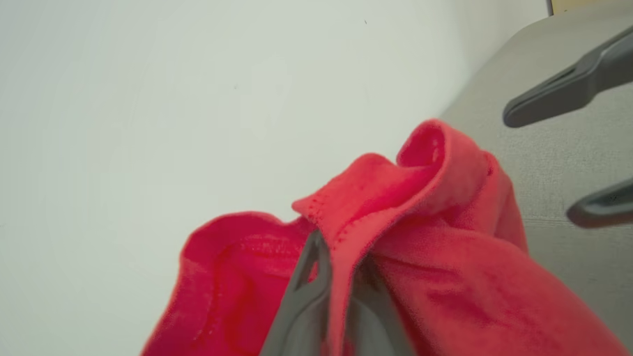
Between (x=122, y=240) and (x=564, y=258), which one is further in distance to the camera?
(x=122, y=240)

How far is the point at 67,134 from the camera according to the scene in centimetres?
37.0

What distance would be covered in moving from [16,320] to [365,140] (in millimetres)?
552

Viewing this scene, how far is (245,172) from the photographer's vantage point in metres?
0.501

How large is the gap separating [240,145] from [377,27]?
376 mm

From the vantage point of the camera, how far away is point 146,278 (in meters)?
0.418

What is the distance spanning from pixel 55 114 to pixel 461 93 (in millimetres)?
778

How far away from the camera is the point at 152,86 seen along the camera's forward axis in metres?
0.423

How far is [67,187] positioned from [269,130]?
26.0 cm

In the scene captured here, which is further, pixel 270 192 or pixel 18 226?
pixel 270 192

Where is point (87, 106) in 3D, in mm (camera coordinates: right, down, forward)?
(-246, -76, 381)

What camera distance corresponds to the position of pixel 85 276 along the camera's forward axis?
379 mm

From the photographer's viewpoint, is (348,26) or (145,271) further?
(348,26)

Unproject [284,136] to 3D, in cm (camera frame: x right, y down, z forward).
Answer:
(-4.8, -6.3, 54.3)

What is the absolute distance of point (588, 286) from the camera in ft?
1.142

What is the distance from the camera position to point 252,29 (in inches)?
19.88

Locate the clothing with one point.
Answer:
(452, 284)

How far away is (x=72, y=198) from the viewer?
0.372 m
